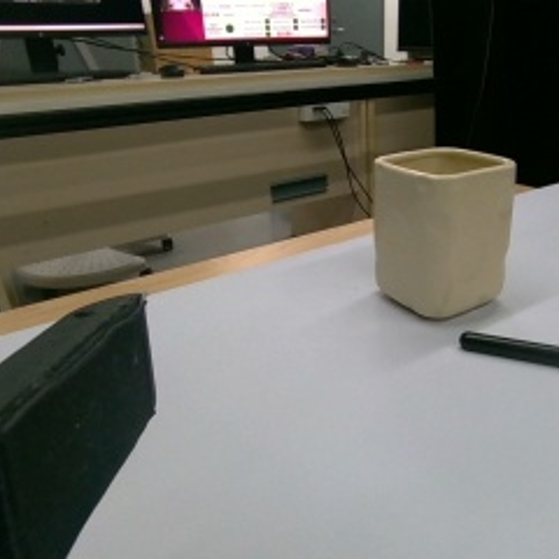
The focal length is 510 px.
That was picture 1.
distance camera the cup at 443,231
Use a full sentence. Seen from the camera, the cup at 443,231 lies at a depth of 331 millimetres.
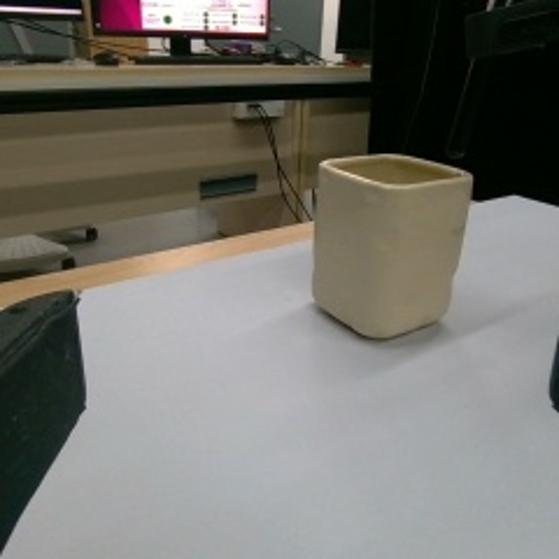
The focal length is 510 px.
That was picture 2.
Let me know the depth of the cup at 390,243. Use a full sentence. From the look of it, the cup at 390,243 is 302 millimetres from the camera.
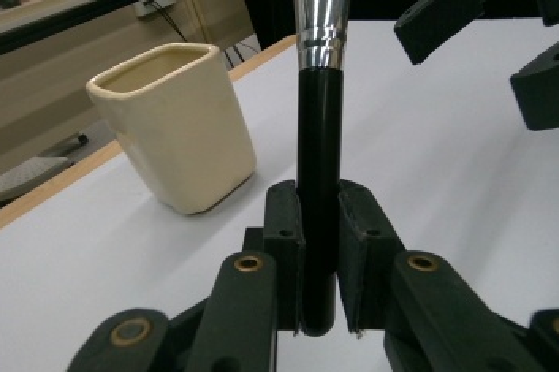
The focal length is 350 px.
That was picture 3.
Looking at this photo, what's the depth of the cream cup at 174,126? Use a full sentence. From the look of it, the cream cup at 174,126 is 223 millimetres from the camera.
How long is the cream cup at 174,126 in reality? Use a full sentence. Measured along its longest side, the cream cup at 174,126 is about 128 millimetres.
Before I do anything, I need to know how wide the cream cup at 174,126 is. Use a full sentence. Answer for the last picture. In reality, the cream cup at 174,126 is 91 millimetres wide.
